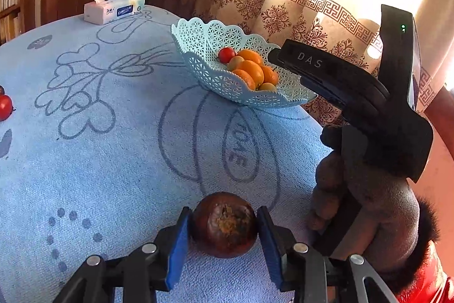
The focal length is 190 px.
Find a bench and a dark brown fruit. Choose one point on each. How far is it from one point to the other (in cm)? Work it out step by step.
Bench: at (101, 174), depth ≈ 13.0 cm
Dark brown fruit: at (224, 228), depth ≈ 9.9 cm
Offset in the image plane ≈ 10.0 cm
Depth offset = 13.0 - 9.9 = 3.1 cm
Total distance = sqrt(offset in the image plane^2 + depth offset^2) = sqrt(10.0^2 + 3.1^2) = 10.5 cm
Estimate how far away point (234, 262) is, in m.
0.12
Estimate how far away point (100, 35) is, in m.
0.24
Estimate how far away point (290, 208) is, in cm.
16.3
